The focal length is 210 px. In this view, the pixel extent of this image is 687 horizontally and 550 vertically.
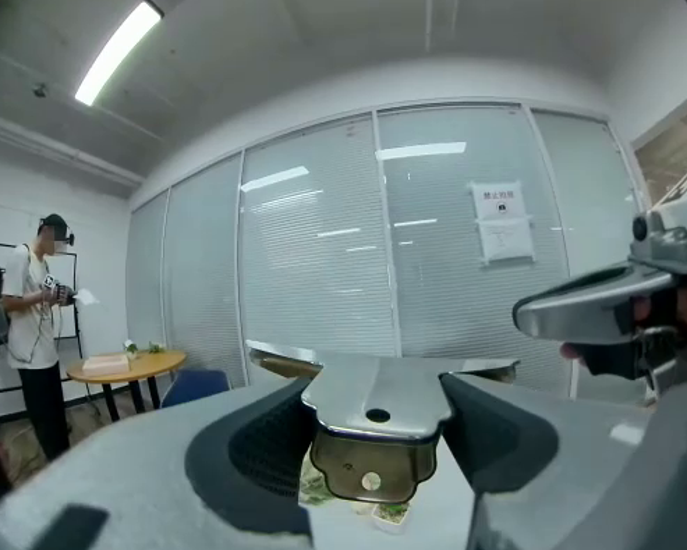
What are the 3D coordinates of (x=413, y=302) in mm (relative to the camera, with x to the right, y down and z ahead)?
(385, 157, 1120)

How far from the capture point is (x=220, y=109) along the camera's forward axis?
172.3 cm

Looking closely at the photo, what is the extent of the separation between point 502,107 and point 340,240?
1504 mm

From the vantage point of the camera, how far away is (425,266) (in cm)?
111.1

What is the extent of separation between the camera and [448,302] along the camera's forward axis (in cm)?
106.2

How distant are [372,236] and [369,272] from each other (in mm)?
214

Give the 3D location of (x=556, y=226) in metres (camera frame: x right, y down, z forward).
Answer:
(1.275, -0.308, 0.873)

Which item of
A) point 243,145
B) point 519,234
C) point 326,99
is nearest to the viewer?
point 519,234

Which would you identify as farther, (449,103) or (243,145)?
(243,145)

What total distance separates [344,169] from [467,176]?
2.531 feet

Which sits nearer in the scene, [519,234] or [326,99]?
[519,234]

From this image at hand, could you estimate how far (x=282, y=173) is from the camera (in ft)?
4.677

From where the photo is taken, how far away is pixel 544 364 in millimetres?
847

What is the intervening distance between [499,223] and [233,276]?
1784 millimetres

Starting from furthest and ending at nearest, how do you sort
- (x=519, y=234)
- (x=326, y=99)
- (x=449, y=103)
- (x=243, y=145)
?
(x=243, y=145) → (x=326, y=99) → (x=449, y=103) → (x=519, y=234)

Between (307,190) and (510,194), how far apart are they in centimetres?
128.8

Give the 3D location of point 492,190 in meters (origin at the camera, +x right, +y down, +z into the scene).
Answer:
(0.867, -0.516, 1.006)

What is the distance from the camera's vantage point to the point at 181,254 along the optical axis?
1692 mm

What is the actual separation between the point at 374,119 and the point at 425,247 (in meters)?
0.963

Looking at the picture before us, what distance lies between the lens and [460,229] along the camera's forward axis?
106.2cm

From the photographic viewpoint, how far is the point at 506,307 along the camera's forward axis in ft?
3.138

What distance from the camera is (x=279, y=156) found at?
1.448m

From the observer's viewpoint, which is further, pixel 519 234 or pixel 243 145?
pixel 243 145
